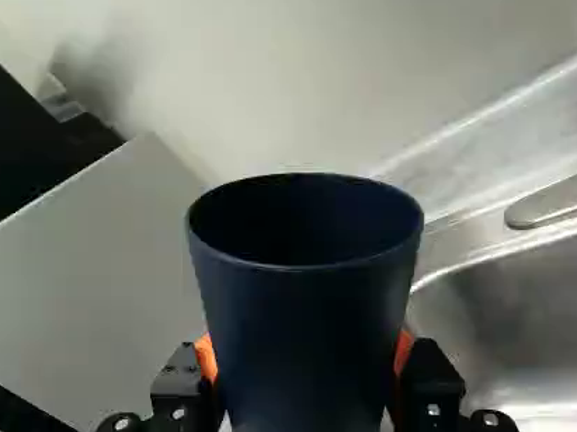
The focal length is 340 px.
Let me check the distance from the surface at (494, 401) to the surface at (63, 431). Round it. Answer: About 19 inches
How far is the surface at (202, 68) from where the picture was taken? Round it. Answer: About 20 inches
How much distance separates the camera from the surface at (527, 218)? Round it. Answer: About 13 inches
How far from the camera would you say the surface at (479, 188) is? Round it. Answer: About 17 inches
